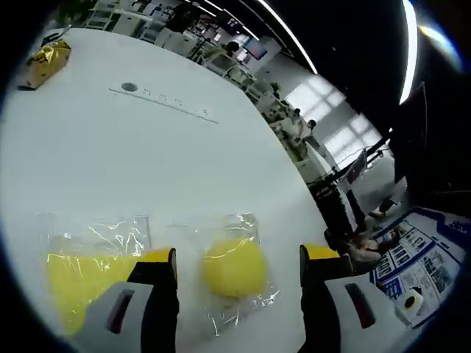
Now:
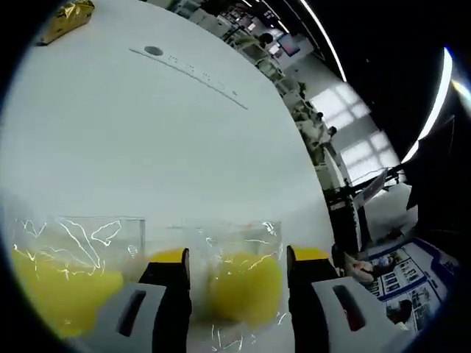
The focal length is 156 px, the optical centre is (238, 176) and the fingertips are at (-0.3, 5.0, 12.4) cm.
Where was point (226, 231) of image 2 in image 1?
[216, 226]
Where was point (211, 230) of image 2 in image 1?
[201, 227]
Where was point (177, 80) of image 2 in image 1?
[154, 111]
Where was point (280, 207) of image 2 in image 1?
[267, 203]
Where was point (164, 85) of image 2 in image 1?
[143, 118]
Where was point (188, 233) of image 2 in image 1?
[183, 230]
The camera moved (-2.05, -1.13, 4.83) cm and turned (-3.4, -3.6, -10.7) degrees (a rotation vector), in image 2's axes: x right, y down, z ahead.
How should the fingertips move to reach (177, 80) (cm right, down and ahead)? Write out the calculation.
In image 1: (154, 111)
Lens distortion: too large to triangulate
Estimated depth ≈ 20.7 cm
Right of the camera ≈ -10.0 cm
Down from the camera ≈ -15.9 cm
From the fingertips = (right, down, depth) - fingertips = (-10.0, -15.9, 20.7) - (-0.3, 5.0, 12.4) = (-9.7, -20.9, 8.3) cm
Between the fingers? no
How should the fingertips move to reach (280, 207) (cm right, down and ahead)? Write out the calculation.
In image 1: (267, 203)
Lens distortion: too large to triangulate
Estimated depth ≈ 27.4 cm
Right of the camera ≈ 7.7 cm
Down from the camera ≈ 5.6 cm
From the fingertips = (right, down, depth) - fingertips = (7.7, 5.6, 27.4) - (-0.3, 5.0, 12.4) = (8.0, 0.6, 15.0) cm
Between the fingers? no
